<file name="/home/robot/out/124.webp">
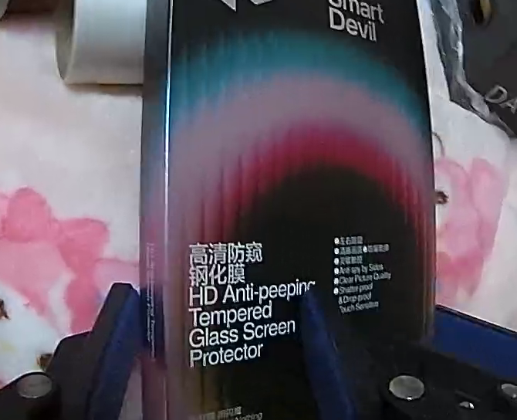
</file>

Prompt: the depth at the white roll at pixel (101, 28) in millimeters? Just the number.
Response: 125

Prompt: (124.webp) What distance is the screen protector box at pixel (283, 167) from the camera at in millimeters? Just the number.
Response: 126

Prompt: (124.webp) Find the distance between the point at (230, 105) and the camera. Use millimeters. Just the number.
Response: 118

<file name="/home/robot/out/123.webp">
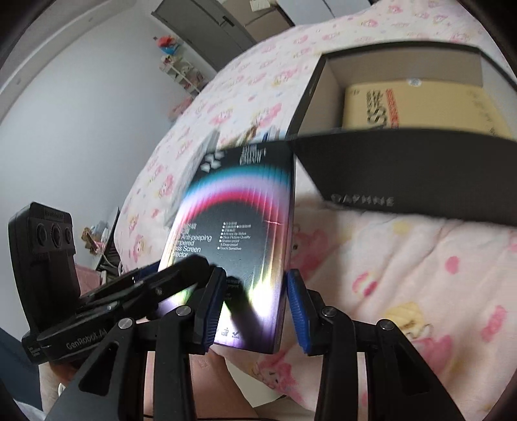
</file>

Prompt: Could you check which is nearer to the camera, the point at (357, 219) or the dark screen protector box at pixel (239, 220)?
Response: dark screen protector box at pixel (239, 220)

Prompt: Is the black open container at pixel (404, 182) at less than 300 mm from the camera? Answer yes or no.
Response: yes

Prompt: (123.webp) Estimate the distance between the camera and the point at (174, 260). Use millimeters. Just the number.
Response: 147

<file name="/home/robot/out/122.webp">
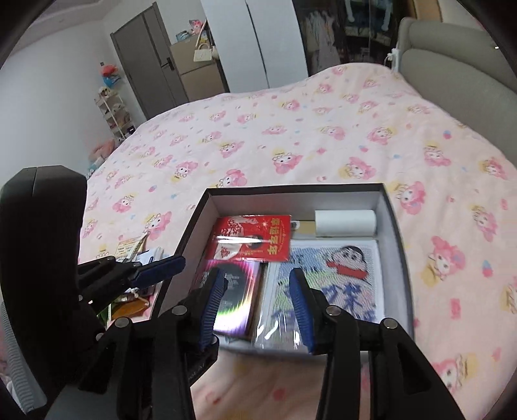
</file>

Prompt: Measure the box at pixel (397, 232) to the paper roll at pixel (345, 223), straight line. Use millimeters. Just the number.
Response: 92

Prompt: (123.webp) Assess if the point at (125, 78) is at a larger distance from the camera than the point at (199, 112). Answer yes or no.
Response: yes

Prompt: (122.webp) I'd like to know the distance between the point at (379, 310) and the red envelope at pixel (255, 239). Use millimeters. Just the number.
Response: 219

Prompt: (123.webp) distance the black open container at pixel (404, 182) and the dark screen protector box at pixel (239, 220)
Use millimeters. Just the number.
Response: 144

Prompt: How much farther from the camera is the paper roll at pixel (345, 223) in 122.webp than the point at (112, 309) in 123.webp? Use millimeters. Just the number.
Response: 215

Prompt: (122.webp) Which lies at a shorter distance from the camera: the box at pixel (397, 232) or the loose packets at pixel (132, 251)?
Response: box

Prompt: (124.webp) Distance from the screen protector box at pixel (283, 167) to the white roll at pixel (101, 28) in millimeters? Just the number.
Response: 66

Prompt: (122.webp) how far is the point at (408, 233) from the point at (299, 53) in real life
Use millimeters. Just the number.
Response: 1808

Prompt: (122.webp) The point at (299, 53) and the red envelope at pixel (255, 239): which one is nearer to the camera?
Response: red envelope at pixel (255, 239)

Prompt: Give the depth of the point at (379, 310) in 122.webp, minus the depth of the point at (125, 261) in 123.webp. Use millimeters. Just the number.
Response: -363

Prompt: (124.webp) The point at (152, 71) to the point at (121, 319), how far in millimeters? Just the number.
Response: 63

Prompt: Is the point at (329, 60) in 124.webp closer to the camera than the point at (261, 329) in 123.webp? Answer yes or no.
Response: no

